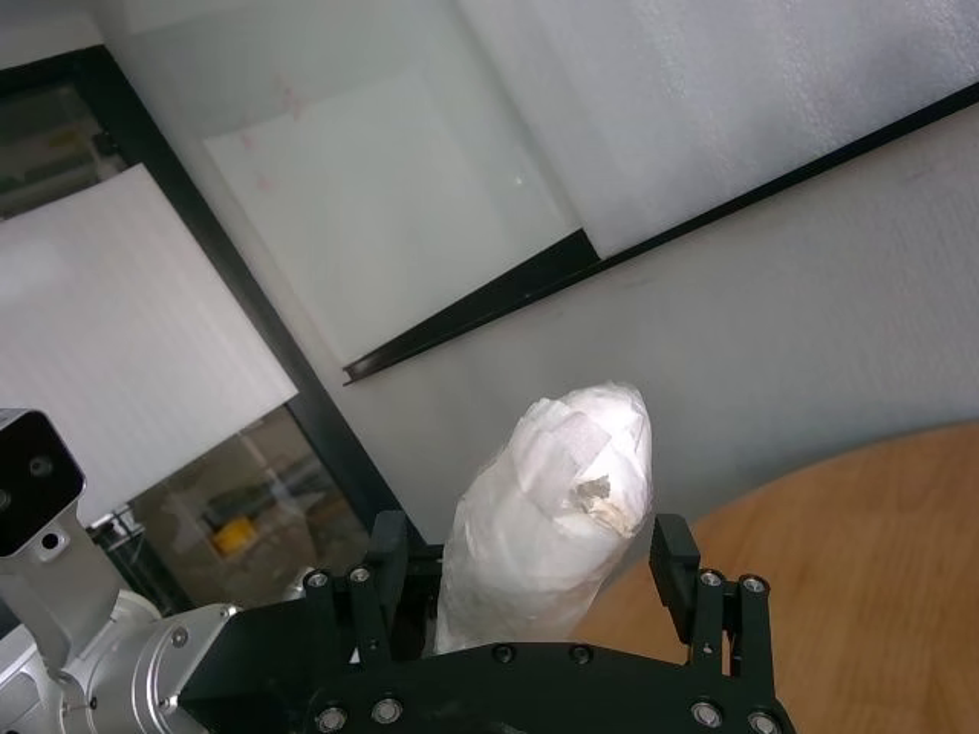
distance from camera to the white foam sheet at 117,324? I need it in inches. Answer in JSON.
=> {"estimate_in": 75.9}
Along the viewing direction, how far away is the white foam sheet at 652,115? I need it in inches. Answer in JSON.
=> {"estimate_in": 21.6}
